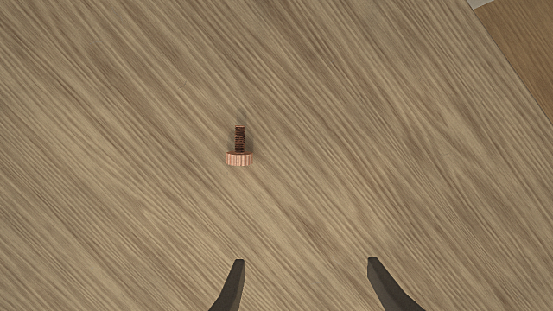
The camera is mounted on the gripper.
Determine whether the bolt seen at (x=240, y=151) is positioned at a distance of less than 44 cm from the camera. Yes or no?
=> Yes
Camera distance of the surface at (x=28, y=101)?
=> 23.8 cm
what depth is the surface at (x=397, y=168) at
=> 24.9 cm
